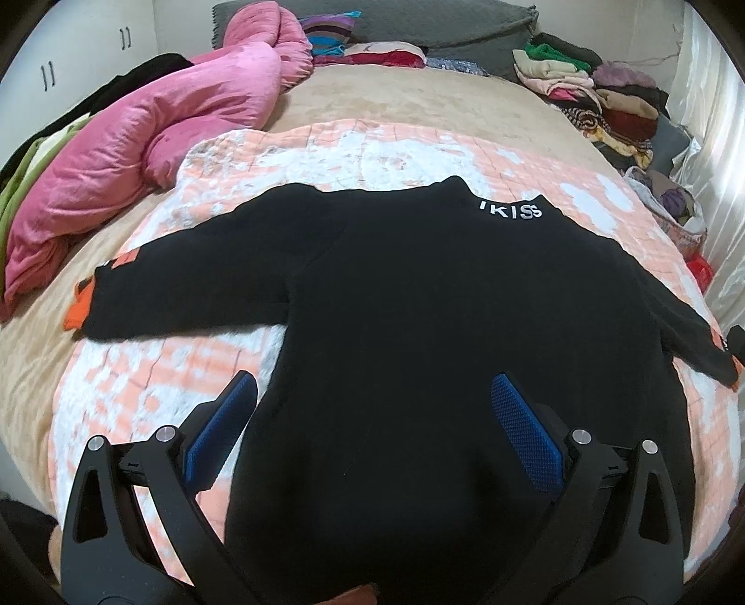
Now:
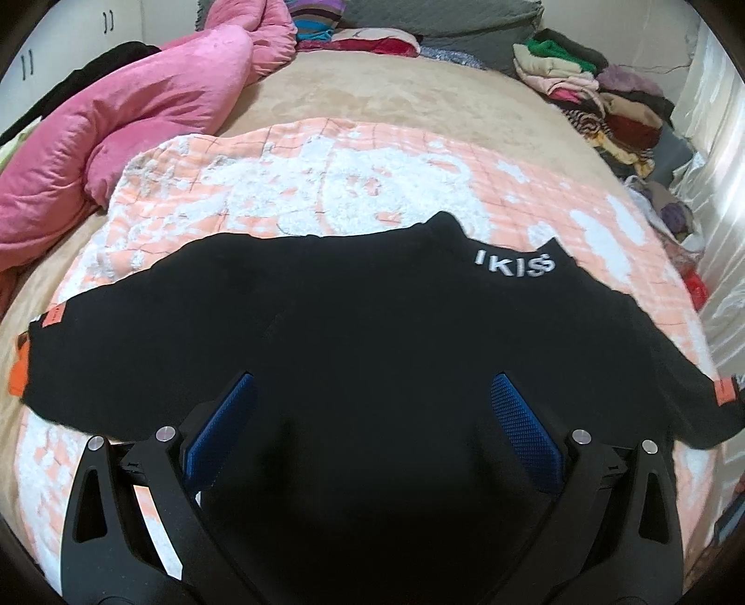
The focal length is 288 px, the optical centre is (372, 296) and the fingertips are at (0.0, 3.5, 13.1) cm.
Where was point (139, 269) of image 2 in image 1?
[219, 214]
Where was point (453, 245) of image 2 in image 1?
[461, 196]
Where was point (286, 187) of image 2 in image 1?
[332, 165]
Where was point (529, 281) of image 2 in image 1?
[522, 223]
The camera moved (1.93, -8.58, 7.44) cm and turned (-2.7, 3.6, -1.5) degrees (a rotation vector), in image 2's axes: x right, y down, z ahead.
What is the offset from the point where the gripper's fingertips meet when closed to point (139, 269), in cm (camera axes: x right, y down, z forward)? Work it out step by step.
Match in image 1: (219, 214)
Lens distortion: too large to triangulate
Estimated depth ≈ 19.3 cm
Right of the camera ≈ -20.7 cm
Down from the camera ≈ -2.4 cm
Offset = (right, down, depth) - fingertips = (-20.7, -2.4, 19.3) - (0.0, 3.5, 13.1) = (-20.7, -5.9, 6.2) cm
Between the fingers? no
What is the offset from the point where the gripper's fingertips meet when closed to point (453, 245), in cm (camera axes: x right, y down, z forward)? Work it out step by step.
Match in image 1: (461, 196)
Lens distortion: too large to triangulate
Estimated depth ≈ 23.6 cm
Right of the camera ≈ 6.9 cm
Down from the camera ≈ -4.3 cm
Offset = (right, down, depth) - fingertips = (6.9, -4.3, 23.6) - (0.0, 3.5, 13.1) = (6.9, -7.8, 10.5) cm
Between the fingers? no
